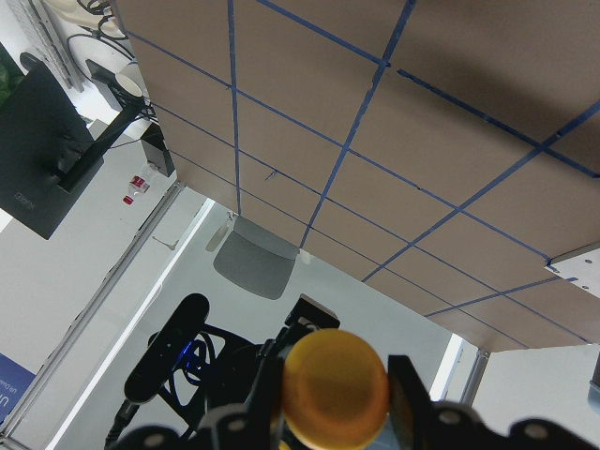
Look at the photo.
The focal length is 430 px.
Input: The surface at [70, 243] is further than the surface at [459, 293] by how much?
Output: Approx. 120.6 cm
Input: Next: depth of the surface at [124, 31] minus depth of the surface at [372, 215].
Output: Approx. -17.0 cm
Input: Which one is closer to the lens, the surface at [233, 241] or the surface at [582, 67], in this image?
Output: The surface at [582, 67]
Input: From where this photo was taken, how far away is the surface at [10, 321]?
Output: Approx. 225.3 cm
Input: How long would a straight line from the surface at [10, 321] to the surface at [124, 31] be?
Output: Approx. 206.1 cm
